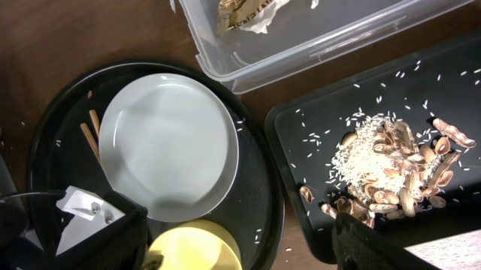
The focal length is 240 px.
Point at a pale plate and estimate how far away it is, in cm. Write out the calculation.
Position in the image: (167, 142)
Edge pixels: (112, 101), (228, 191)
Apparent size = sqrt((228 - 112)^2 + (191 - 101)^2) = 147 px
Physical size ≈ 18.4 cm
Distance from the camera = focal length * physical size / apparent size = 240 * 18.4 / 147 = 30.0 cm
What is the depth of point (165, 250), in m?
0.307
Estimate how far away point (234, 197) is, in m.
0.312
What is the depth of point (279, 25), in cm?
28.2
